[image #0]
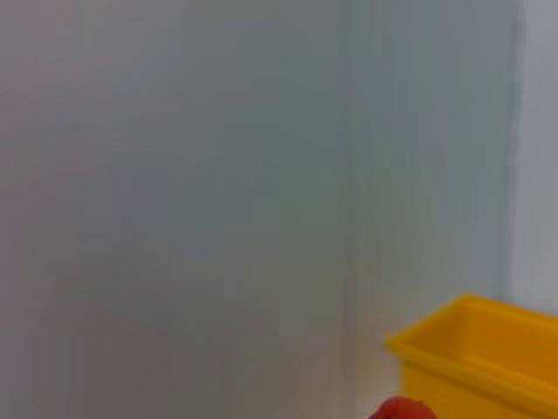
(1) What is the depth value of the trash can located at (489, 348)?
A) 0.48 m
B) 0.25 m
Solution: A) 0.48 m
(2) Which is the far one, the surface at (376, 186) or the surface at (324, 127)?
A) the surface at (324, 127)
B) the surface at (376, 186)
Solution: B) the surface at (376, 186)
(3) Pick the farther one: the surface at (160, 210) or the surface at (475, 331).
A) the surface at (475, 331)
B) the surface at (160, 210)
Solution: A) the surface at (475, 331)
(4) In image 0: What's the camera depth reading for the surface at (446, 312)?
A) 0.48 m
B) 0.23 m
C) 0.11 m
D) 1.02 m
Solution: A) 0.48 m
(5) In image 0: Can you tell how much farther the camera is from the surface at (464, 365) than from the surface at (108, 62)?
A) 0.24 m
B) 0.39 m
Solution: A) 0.24 m
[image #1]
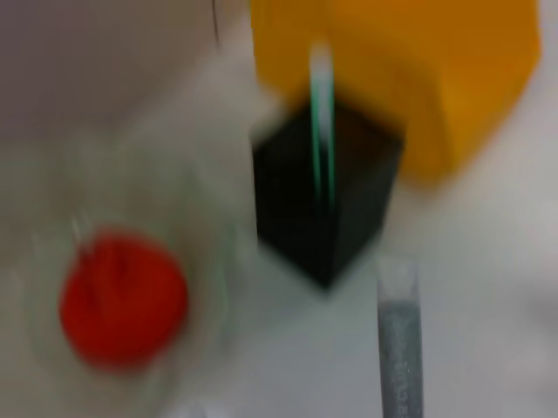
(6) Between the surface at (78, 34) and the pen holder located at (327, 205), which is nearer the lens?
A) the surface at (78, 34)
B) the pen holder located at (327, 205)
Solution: B) the pen holder located at (327, 205)
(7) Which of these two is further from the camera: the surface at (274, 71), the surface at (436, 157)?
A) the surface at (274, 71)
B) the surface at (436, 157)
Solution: A) the surface at (274, 71)
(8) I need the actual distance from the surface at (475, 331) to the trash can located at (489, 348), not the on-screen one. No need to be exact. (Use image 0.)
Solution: 0.02 m
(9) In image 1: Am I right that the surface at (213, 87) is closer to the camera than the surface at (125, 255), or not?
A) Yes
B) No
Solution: B) No
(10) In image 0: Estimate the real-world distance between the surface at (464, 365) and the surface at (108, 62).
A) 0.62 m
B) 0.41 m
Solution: B) 0.41 m
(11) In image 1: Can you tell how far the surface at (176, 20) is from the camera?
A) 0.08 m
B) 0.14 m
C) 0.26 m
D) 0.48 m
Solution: D) 0.48 m
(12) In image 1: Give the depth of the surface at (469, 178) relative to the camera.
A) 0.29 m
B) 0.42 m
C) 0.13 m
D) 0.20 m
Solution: B) 0.42 m
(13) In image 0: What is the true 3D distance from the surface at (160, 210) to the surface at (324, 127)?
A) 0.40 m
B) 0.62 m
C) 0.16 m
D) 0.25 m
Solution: C) 0.16 m
